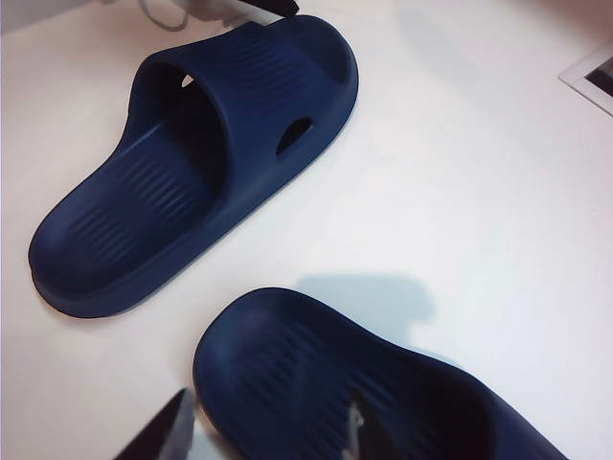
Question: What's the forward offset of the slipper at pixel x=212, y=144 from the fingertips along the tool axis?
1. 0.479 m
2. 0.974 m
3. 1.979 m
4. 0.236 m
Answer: 4. 0.236 m

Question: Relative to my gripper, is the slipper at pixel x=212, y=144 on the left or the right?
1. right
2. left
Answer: 2. left

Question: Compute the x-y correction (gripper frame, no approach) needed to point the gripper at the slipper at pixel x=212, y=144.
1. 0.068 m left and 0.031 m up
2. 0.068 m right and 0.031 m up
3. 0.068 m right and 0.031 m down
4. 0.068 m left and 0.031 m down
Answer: 4. 0.068 m left and 0.031 m down

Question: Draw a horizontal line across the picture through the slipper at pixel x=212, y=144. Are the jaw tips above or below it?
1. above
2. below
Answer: 2. below

